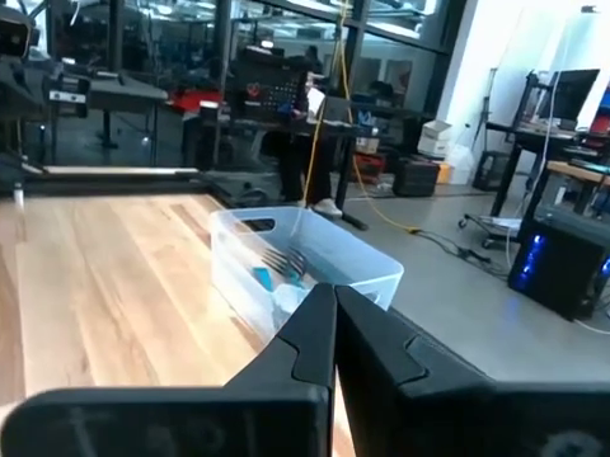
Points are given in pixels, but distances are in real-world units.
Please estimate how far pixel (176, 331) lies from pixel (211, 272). roughly 13.0 centimeters
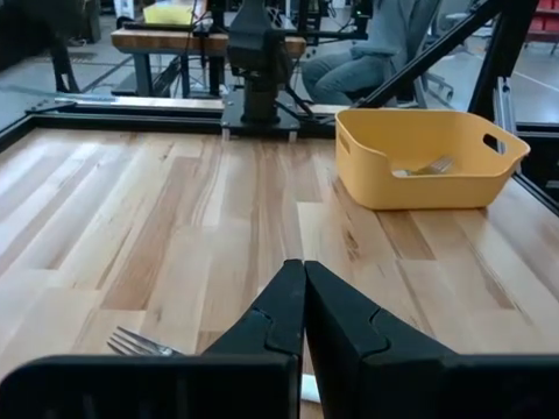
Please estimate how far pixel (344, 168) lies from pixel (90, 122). roughly 42.4 centimeters
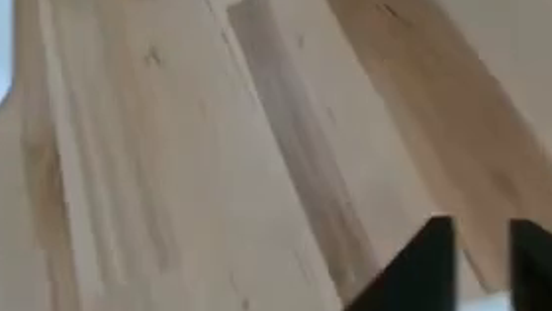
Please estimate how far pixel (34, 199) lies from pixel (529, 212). roughly 20.1 centimeters
